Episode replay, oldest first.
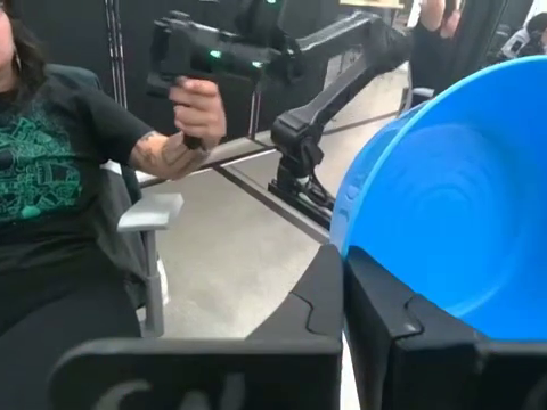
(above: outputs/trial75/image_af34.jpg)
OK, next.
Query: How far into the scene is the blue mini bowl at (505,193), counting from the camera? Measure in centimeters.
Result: Roughly 14.9 centimetres.
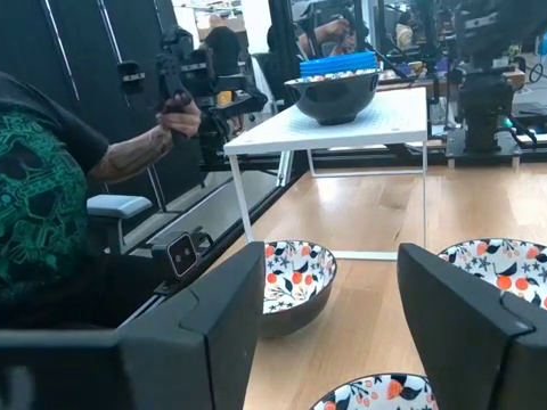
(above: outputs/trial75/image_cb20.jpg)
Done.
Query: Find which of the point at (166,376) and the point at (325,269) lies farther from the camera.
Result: The point at (325,269).
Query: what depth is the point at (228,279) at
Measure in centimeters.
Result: Roughly 7.8 centimetres.
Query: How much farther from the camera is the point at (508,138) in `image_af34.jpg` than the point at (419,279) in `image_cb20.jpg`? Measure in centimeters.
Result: 4.8 centimetres.
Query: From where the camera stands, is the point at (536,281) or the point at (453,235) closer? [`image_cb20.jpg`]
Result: The point at (536,281).
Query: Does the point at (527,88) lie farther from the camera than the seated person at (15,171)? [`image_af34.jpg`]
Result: No.
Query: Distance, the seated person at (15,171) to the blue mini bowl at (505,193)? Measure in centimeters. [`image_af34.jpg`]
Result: Roughly 65.0 centimetres.
